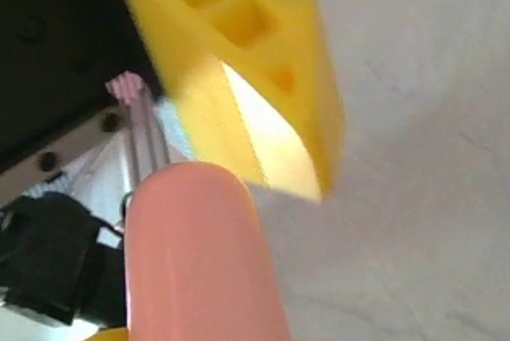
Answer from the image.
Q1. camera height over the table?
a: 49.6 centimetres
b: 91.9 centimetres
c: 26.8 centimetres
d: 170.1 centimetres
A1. c: 26.8 centimetres

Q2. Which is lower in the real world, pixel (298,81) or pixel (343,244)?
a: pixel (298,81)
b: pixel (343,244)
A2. b: pixel (343,244)

